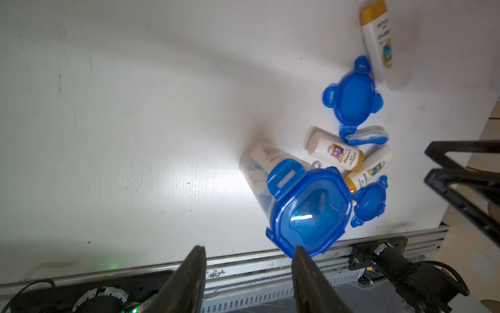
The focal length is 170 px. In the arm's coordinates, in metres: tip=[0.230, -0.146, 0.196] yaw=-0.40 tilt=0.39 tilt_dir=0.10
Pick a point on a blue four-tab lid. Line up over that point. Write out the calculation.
Blue four-tab lid: pixel (313, 205)
Spot straight below the gripper: (207, 158)
Error right in the image ≈ 0.076 m
Error up in the image ≈ -0.009 m
Image right, in the arm's axes = (cos(yaw), sin(yaw)) = (cos(-0.40), sin(-0.40)) = (0.921, -0.389)
Image up, in the arm's axes = (-sin(yaw), cos(yaw)) = (0.389, 0.921)
Move = error right · image right + error up · image up = 0.076 · (0.921, -0.389) + (-0.009) · (0.389, 0.921) = (0.066, -0.038) m
Target = tip + move = (0.230, -0.146) + (0.066, -0.038) = (0.296, -0.184) m
Length of the move = √(0.066² + (-0.038)²) = 0.076 m
Lined up to begin with (within 0.02 m)? 0.076 ≥ 0.02, so no
